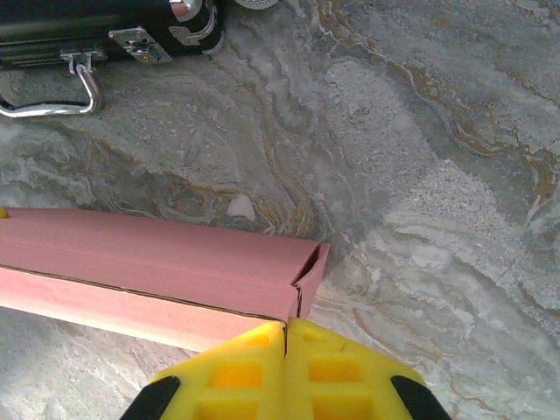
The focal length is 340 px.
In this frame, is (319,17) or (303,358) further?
(319,17)

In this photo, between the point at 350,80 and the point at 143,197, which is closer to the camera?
the point at 350,80

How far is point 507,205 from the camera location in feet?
0.715

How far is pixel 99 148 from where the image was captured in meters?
0.276

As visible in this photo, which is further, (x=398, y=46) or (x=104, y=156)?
(x=104, y=156)

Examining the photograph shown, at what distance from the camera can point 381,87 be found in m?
0.238

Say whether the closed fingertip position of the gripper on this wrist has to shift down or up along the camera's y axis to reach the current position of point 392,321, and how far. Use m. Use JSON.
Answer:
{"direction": "down", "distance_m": 0.038}

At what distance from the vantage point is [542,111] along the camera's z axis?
218 millimetres

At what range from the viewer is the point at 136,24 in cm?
21.6

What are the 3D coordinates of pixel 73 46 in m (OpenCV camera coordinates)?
(-0.149, -0.117, 0.242)

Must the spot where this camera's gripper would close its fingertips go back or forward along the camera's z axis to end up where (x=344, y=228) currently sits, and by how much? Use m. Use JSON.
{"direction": "forward", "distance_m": 0.142}

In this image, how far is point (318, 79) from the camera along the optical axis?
0.247 meters

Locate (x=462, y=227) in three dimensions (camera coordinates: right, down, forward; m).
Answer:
(0.118, 0.011, 0.222)

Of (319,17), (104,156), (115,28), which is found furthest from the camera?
(104,156)

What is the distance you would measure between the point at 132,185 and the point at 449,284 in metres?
0.241

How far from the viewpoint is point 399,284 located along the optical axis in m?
0.226

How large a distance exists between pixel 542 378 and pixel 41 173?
39.2cm

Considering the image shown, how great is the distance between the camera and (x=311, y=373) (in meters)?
0.070

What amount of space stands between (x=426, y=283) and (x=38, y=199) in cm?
30.9

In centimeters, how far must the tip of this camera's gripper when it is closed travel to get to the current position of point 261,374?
2.7

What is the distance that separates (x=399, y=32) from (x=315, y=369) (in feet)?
0.798

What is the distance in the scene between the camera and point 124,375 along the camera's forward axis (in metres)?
0.257

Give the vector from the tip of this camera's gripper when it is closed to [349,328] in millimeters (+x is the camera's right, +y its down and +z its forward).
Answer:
(45, 44, 137)

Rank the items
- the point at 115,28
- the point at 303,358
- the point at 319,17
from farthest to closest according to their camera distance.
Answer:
1. the point at 319,17
2. the point at 115,28
3. the point at 303,358

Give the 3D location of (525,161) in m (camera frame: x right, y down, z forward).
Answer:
(0.157, -0.032, 0.218)

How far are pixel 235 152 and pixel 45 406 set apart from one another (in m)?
0.250

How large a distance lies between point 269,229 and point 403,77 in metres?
0.142
